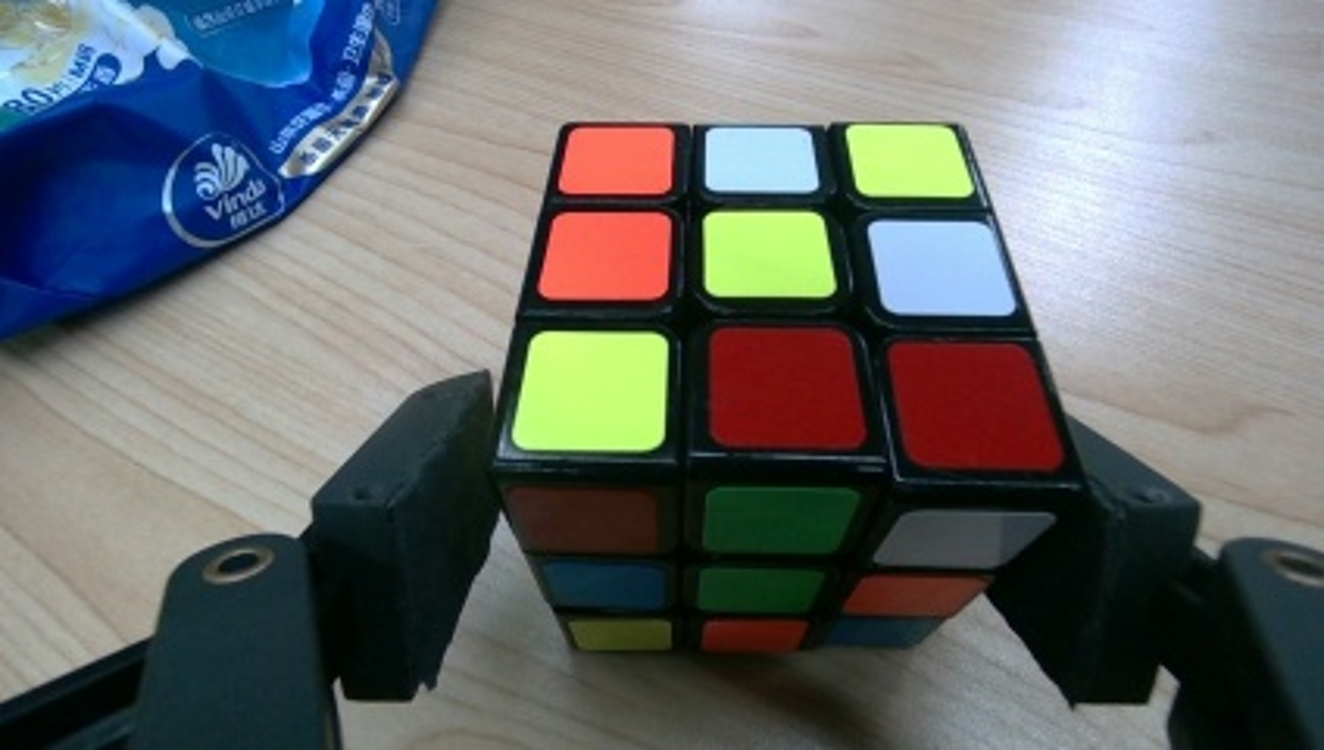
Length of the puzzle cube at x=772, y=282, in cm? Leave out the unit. 7.3
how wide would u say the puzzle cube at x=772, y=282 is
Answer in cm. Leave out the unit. 4.9
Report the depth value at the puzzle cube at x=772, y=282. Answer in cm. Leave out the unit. 6.7
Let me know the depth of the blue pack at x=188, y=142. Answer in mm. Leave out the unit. 150
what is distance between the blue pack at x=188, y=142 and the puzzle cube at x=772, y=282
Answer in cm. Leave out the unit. 14.9
